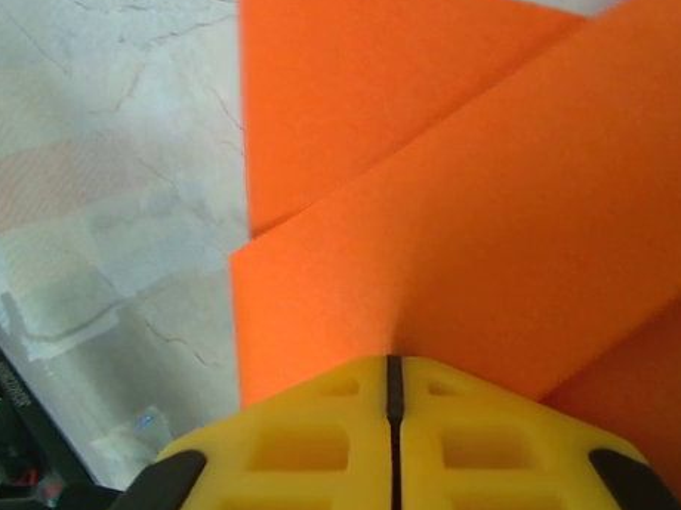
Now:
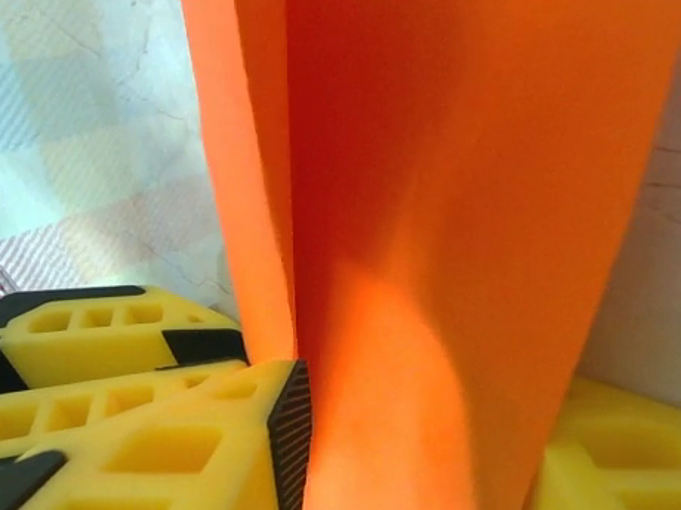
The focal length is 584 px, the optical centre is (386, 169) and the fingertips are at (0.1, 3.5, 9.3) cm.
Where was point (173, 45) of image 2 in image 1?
[171, 104]
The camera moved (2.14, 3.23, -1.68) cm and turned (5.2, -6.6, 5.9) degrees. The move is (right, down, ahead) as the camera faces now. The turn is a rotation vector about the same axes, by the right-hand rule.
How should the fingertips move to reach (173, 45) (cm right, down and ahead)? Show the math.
In image 1: (171, 104)
Lens distortion: small
With the camera's turn undone = (171, 104) rotated by (-5.2, 6.6, -5.9) degrees = (243, 177)
Disparity in y = 177 - 45 = 132 px
Pixels from centre = 177 - 169 = 8 px
Depth = (focal length * move down - pixels from centre * move ahead) / disparity = (584 * 3.23 - 8 * (-1.68)) / 132 = (1886.32 - (-13.44)) / 132 = 1899.76 / 132 = 14.4 cm
Right of the camera = (x - centre x) * depth / focal length = (173 - 386) * 14.4 / 584 = -5.3 cm
Down from the camera = (y - centre y) * depth / focal length = (45 - 169) * 14.4 / 584 = -3.1 cm
From the fingertips = (right, down, depth) - fingertips = (-5.3, -3.1, 14.4) - (0.1, 3.5, 9.3) = (-5.4, -6.6, 5.1) cm
Between the fingers? no
